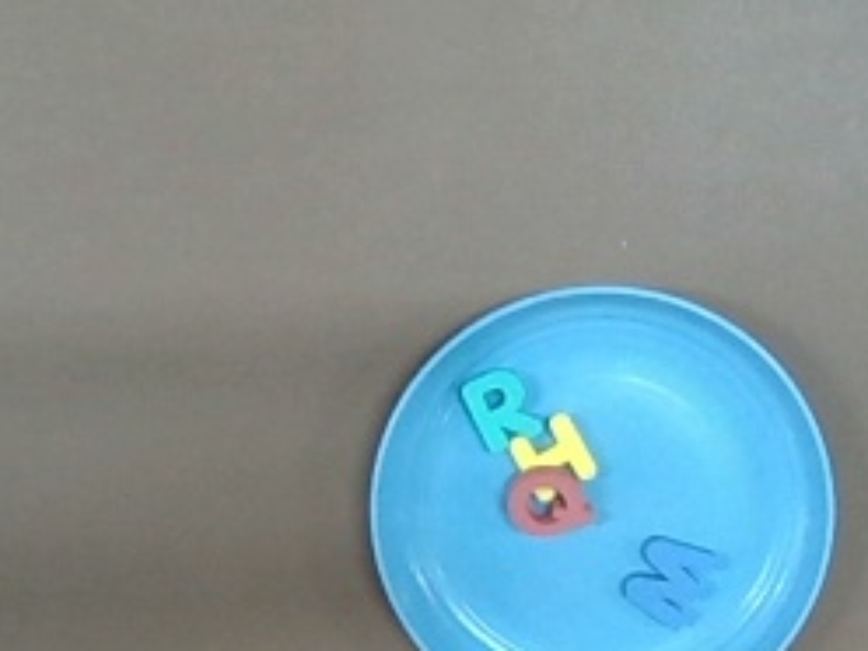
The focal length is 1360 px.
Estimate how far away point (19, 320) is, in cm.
60.4
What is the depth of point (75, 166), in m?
0.588
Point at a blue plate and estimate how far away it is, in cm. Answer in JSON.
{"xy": [607, 484], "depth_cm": 59.6}
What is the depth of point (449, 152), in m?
0.576
